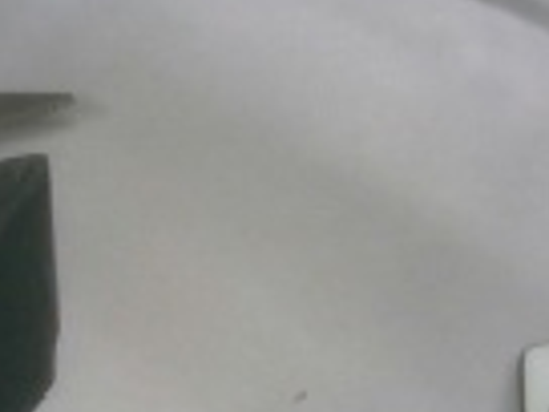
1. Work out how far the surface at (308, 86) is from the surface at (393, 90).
2.4 centimetres
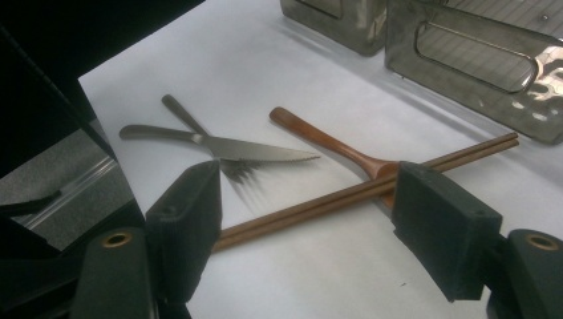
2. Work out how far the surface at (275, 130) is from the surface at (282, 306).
14.9 centimetres
